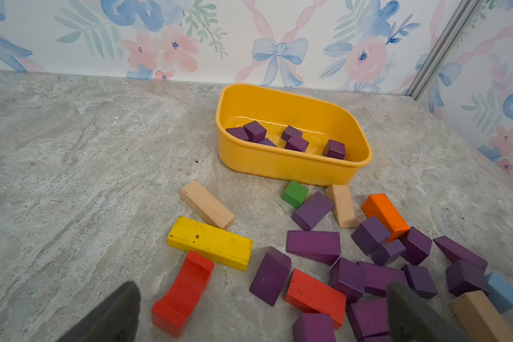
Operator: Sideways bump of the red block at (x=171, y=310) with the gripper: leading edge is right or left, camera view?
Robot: Left.
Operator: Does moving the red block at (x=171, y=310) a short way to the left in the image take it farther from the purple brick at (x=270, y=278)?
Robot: Yes.
